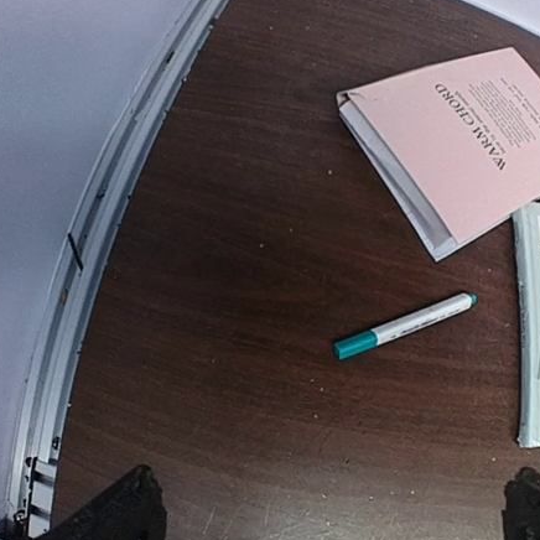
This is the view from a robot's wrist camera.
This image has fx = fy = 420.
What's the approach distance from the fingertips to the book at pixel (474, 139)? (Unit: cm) About 28.4 centimetres
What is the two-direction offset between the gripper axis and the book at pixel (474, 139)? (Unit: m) Right by 0.119 metres and up by 0.063 metres
